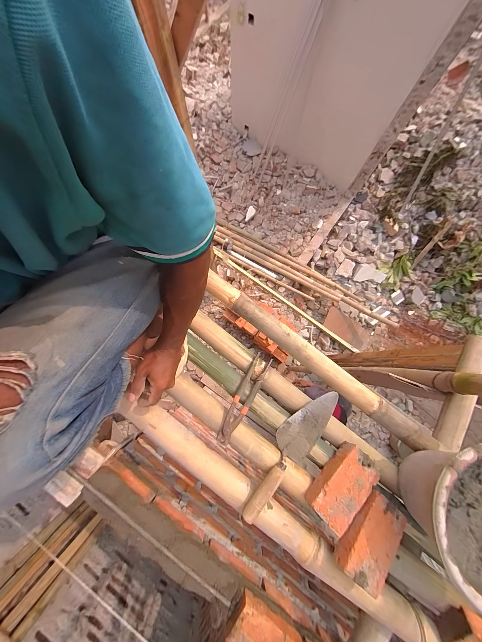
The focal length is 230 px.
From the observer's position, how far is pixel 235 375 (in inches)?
21.60

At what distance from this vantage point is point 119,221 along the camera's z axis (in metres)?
0.202

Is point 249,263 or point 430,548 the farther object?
point 249,263

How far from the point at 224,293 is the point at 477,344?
77.0 centimetres

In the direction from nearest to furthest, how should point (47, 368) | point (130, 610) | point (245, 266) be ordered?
point (47, 368) → point (130, 610) → point (245, 266)

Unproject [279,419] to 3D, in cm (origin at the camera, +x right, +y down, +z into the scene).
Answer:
(9.2, 23.3, 53.1)

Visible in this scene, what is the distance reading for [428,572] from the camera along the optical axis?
19.12 inches

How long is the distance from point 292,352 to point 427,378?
0.462 meters

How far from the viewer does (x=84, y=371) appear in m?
0.202

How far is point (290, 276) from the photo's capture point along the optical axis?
2631 mm

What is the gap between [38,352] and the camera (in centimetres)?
17.7

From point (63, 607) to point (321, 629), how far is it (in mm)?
1614

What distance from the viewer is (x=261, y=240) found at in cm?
272.7

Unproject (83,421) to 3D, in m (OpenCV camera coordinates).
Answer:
(-0.136, 0.087, 0.195)

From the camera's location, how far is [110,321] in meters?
0.239

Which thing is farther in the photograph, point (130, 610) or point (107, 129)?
point (130, 610)

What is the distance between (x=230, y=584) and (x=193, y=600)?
76.46 inches

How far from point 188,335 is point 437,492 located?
1.840ft

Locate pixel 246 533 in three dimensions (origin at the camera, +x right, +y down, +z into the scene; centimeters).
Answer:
(1.6, 65.2, 69.0)

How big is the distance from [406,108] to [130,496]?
307.1 centimetres

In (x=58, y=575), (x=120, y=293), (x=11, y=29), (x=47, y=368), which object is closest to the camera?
(x=11, y=29)

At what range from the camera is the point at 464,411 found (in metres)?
0.620

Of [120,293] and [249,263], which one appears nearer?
[120,293]
